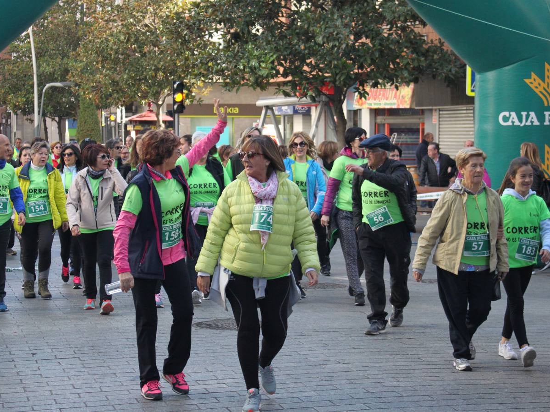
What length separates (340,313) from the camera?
955cm

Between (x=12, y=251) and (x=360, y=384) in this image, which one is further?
(x=12, y=251)

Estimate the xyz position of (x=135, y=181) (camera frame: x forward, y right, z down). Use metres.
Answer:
(6.07, -0.92, -0.16)

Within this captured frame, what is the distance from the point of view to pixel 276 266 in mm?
5731

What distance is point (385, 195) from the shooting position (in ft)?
27.3

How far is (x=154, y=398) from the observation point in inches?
235

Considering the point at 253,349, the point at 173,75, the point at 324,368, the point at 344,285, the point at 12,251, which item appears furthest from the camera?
the point at 173,75

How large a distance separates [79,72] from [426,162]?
2132 cm

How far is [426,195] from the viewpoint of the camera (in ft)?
60.2

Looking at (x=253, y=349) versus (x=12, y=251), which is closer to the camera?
(x=253, y=349)

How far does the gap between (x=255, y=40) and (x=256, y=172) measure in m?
15.8

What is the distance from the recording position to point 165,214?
6.12 metres

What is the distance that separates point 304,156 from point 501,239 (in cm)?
472

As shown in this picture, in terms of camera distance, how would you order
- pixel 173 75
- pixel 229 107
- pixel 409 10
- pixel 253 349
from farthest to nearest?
1. pixel 229 107
2. pixel 173 75
3. pixel 409 10
4. pixel 253 349

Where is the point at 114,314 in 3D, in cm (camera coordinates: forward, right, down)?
(954, -167, 113)

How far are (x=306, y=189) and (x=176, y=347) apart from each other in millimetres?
5378

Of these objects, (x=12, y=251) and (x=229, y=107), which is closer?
(x=12, y=251)

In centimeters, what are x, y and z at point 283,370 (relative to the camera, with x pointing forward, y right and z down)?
(687, 6, 123)

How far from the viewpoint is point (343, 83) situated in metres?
20.7

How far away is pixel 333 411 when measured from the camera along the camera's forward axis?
5711 millimetres

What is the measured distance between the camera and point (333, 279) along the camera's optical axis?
12.3 m

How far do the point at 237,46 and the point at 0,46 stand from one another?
35.6 ft

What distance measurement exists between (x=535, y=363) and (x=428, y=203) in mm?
15649
